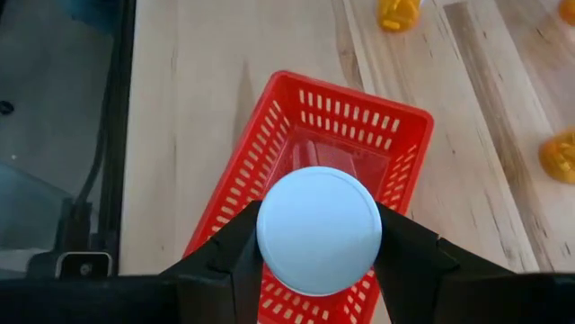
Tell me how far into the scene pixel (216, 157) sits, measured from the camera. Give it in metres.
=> 0.257
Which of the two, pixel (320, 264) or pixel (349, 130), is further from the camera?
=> pixel (349, 130)
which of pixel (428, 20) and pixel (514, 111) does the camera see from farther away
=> pixel (428, 20)
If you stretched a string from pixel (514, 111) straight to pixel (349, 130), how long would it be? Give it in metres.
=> 0.133
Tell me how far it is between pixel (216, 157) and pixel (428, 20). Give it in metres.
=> 0.231
